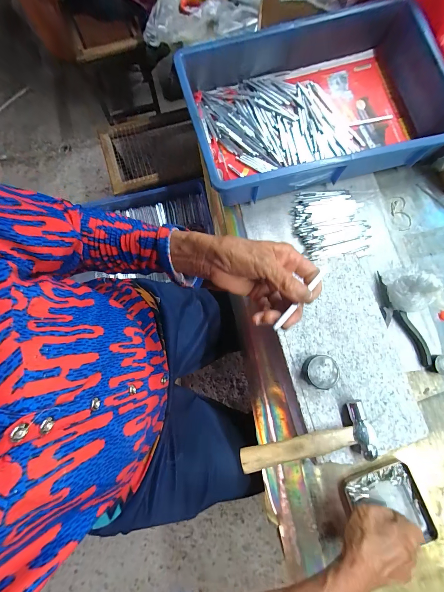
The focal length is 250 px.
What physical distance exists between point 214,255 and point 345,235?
28.6cm

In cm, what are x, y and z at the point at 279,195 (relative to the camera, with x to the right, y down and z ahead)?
(10.6, -18.2, 44.2)

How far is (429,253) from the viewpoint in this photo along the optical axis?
0.418m

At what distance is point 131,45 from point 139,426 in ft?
4.392

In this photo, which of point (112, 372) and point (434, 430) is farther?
point (434, 430)

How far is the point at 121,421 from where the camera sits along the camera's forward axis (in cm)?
27.5

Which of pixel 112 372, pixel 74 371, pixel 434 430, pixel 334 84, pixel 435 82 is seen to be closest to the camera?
pixel 74 371

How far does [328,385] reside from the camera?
27.9cm

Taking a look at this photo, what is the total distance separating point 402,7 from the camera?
0.428m

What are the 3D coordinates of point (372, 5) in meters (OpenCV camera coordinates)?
(0.271, -0.523, 0.429)

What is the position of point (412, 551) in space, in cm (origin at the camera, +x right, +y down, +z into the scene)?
(21.3, 28.5, 26.5)

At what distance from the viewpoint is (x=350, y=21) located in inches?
17.27

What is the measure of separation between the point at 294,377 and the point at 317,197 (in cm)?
32.2

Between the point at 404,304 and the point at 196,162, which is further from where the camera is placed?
the point at 196,162

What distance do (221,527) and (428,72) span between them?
1.262m

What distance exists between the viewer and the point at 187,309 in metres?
0.470

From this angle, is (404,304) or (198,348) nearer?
(404,304)

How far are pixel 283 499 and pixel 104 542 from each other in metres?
0.794

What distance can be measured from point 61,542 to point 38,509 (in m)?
0.059

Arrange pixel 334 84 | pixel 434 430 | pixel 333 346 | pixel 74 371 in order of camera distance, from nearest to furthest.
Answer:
1. pixel 74 371
2. pixel 333 346
3. pixel 434 430
4. pixel 334 84

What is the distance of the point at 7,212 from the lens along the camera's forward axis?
0.220m

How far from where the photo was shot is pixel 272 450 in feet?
0.893

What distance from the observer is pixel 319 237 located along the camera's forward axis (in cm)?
40.9
